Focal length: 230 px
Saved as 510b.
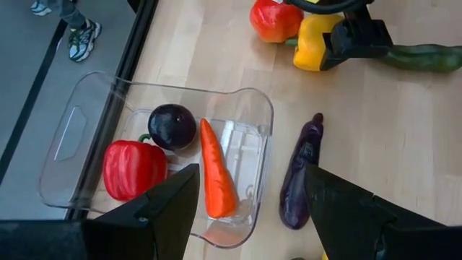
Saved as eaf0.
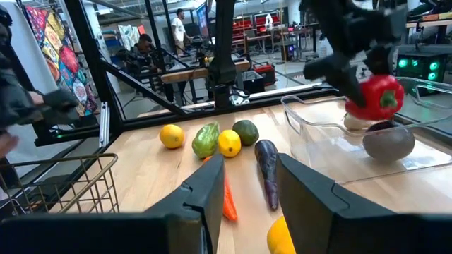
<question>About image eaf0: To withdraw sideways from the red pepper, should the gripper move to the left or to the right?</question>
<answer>Left</answer>
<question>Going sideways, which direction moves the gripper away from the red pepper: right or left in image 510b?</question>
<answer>Right</answer>
